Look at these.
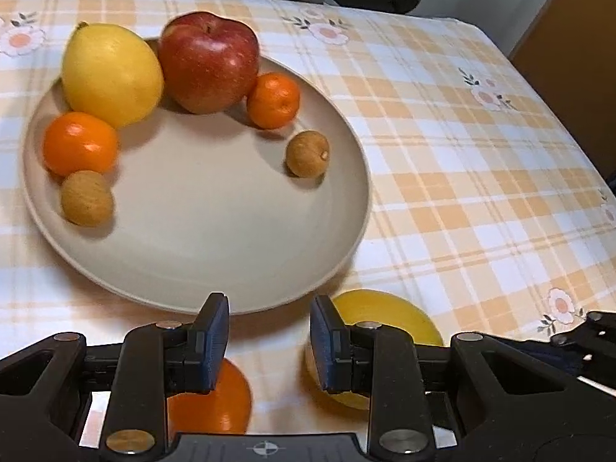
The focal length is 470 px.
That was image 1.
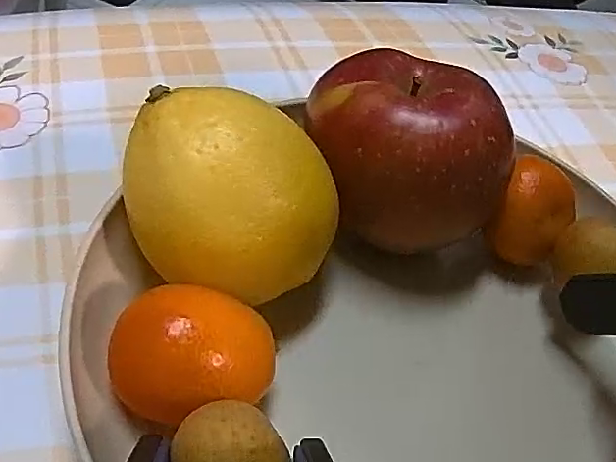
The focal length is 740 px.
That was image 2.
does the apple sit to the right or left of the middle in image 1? left
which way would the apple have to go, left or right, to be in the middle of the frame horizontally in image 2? left
